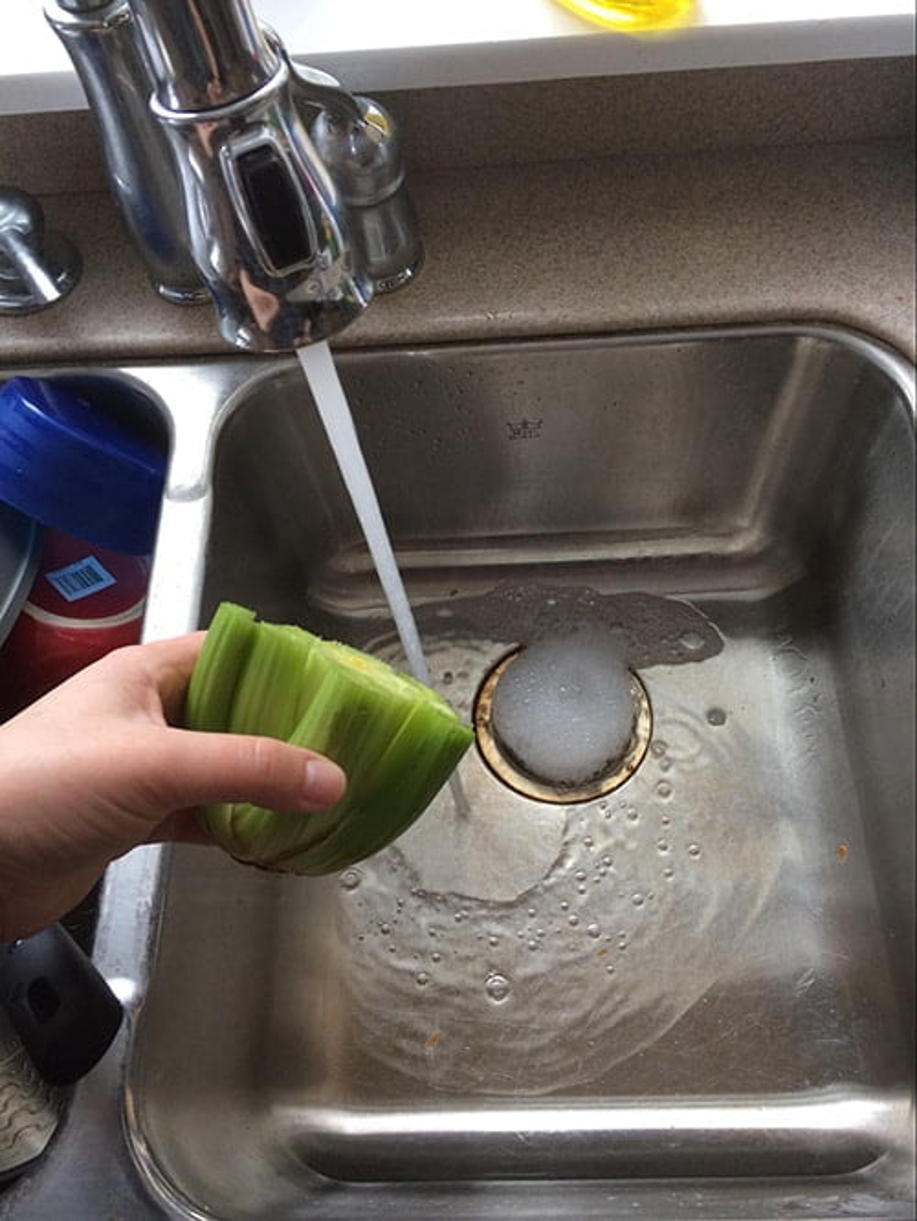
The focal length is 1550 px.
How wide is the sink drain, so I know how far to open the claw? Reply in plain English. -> 11.0 cm wide.
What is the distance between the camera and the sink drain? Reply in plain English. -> It's about 100.9 cm away.
